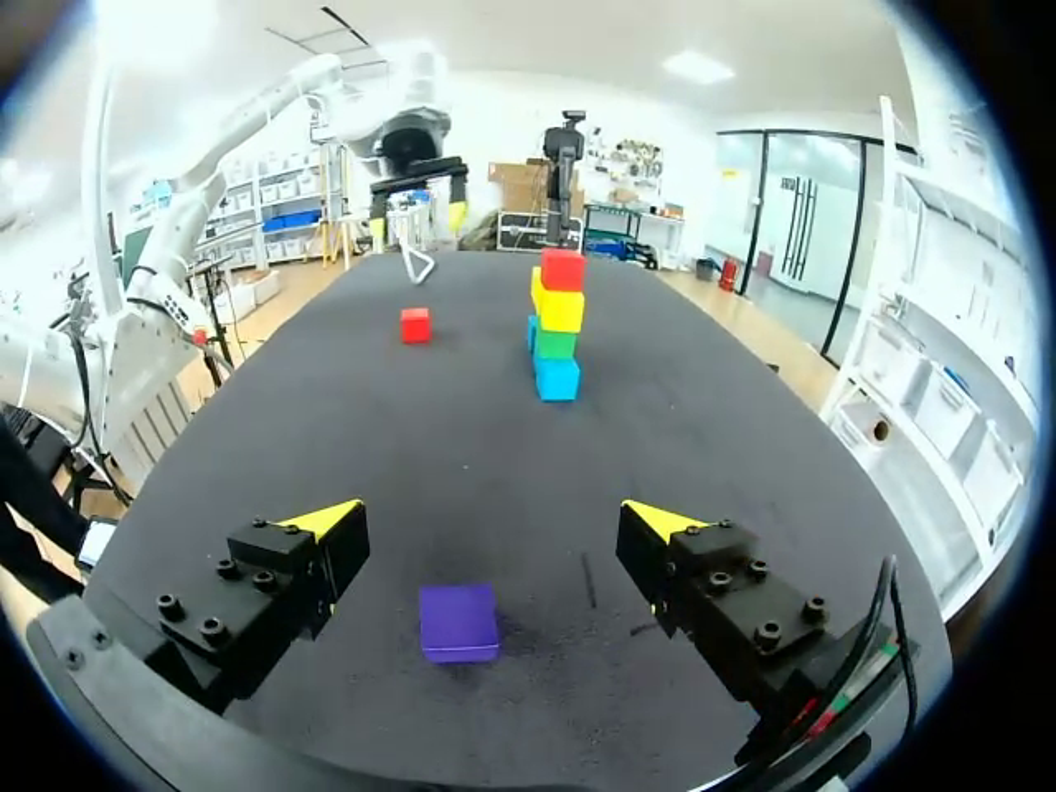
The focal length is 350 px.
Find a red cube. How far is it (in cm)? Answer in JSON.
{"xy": [563, 264], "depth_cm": 26.3}
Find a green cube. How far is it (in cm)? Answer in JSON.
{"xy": [551, 345], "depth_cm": 28.9}
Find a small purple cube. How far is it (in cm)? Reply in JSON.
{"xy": [459, 627], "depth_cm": 11.1}
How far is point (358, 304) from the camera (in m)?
0.479
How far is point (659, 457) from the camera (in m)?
0.243
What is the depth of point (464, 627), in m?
0.111
